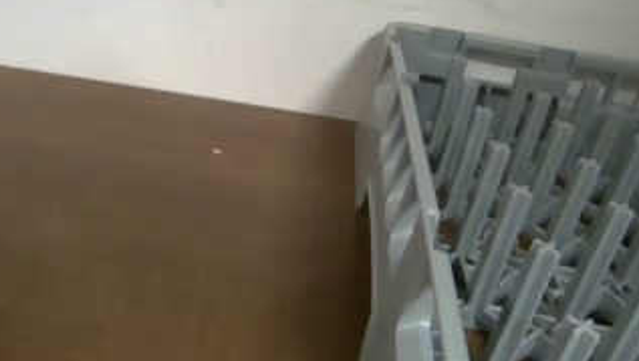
Identify the one closer to the camera: the spot at pixel [531, 162] or the spot at pixel [347, 281].
spot at pixel [347, 281]

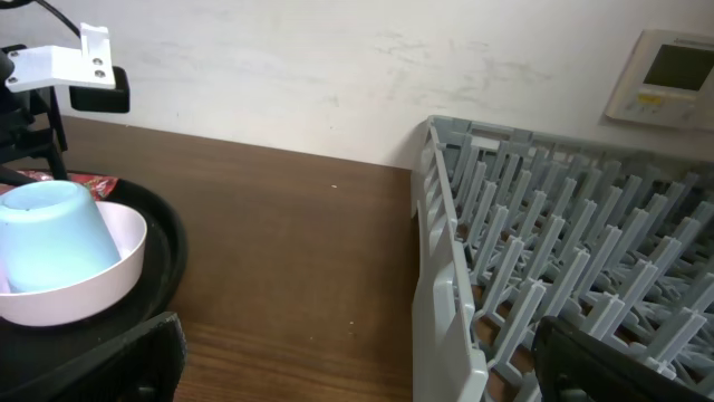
Identify the one closer to the camera: the spot at pixel [98, 48] or the spot at pixel [559, 164].
spot at pixel [98, 48]

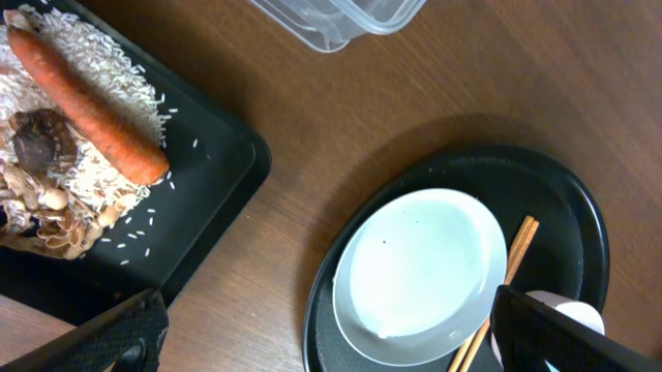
Identify the one closer to the camera: the spot at pixel [540, 334] or the spot at pixel [167, 103].
spot at pixel [540, 334]

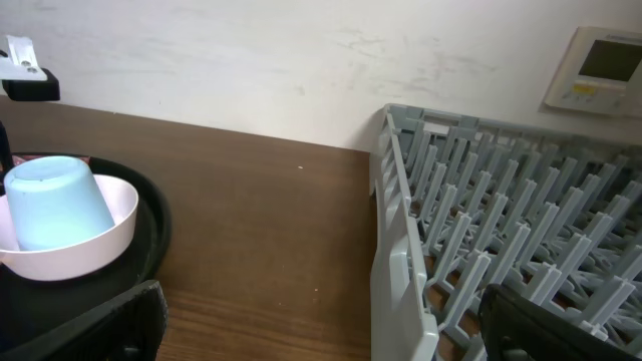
Identify the one closer to the camera: the spot at pixel [62, 125] or the spot at pixel [253, 278].
spot at pixel [253, 278]

